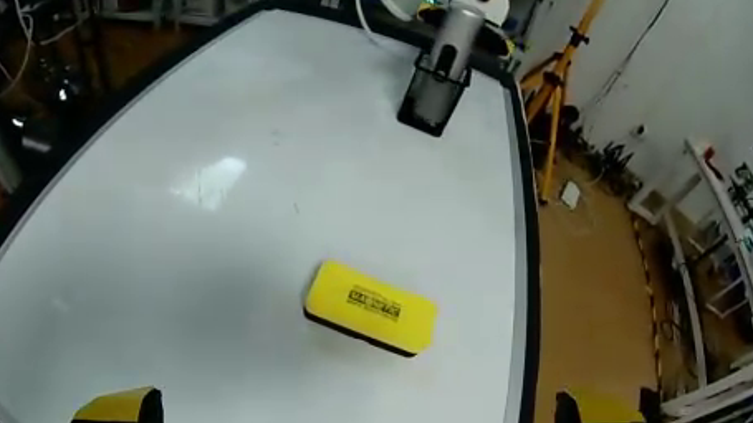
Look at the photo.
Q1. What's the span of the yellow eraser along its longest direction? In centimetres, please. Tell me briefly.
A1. close to 10.9cm

